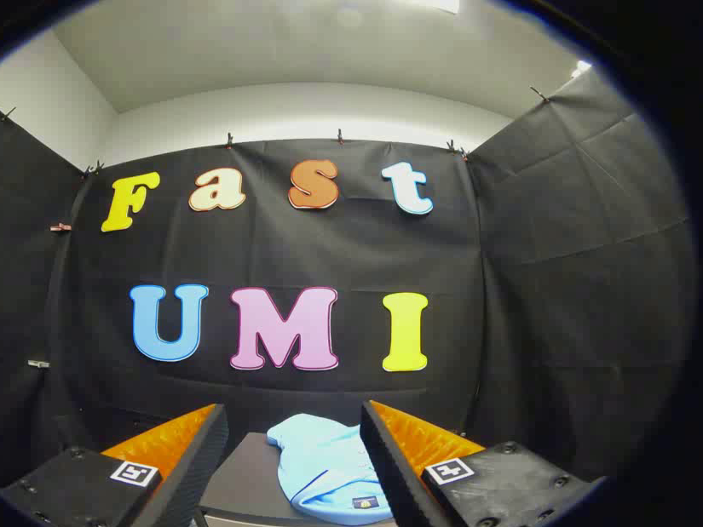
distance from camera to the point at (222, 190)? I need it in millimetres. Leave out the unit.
1003
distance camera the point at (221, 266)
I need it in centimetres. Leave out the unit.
88.4
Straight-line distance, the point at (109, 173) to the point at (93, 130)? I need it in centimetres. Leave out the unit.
129.7
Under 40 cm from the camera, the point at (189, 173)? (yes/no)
no
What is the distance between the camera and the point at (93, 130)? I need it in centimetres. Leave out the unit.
134.8
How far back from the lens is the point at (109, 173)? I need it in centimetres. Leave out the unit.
98.3
